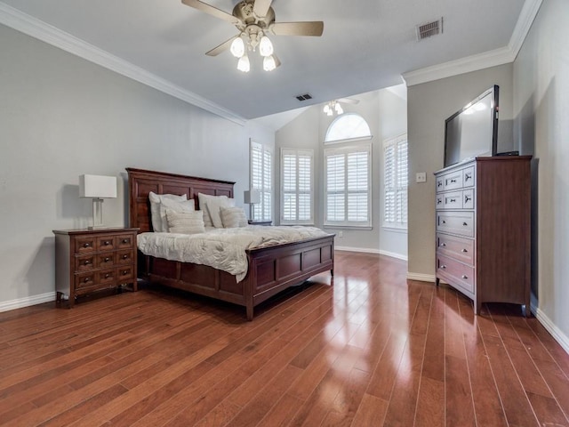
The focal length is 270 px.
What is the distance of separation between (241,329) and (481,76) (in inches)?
158

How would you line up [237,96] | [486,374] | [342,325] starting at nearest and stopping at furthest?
[486,374] < [342,325] < [237,96]

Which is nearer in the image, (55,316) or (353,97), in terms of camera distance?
(55,316)

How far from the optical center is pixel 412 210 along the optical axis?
149 inches

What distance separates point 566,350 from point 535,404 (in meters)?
0.83

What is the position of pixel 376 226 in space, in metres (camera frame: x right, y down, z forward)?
(2.10, 0.29, 6.23)

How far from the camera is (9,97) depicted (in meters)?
2.63

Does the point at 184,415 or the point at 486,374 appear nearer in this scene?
the point at 184,415

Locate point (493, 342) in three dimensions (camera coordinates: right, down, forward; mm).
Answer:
(1546, 949, 2016)

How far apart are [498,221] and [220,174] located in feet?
13.7

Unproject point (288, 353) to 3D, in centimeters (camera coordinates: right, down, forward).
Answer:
(3, 95, 185)

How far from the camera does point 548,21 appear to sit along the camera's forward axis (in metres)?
2.25

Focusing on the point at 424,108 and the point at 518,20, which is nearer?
the point at 518,20

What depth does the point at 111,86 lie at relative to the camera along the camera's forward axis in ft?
11.3

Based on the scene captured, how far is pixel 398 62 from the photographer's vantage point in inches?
137

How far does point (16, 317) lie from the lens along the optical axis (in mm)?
2465

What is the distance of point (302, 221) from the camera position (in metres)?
6.91

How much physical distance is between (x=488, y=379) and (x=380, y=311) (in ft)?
3.53

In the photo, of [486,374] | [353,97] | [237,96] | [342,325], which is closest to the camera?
[486,374]

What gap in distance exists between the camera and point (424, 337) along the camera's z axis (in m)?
2.08

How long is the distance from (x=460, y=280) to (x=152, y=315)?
308 cm

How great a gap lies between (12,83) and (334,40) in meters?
3.29

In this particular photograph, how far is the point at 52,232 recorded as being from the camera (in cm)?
290
